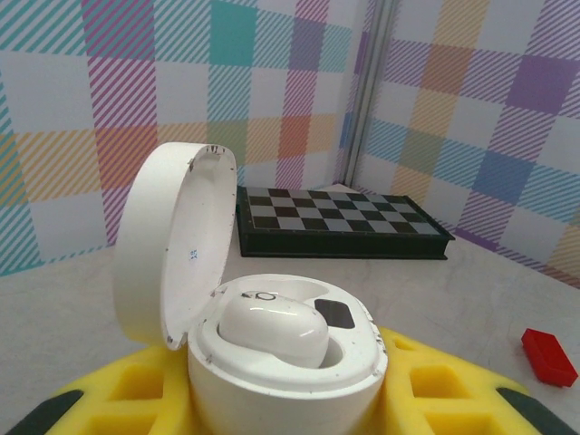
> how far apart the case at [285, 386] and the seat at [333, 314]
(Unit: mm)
About 29mm, straight-line.
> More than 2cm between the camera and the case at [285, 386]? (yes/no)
yes
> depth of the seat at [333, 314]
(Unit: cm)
Its depth is about 8.1cm.
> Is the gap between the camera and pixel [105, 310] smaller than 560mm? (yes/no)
yes
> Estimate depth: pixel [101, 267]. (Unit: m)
0.473m, roughly.
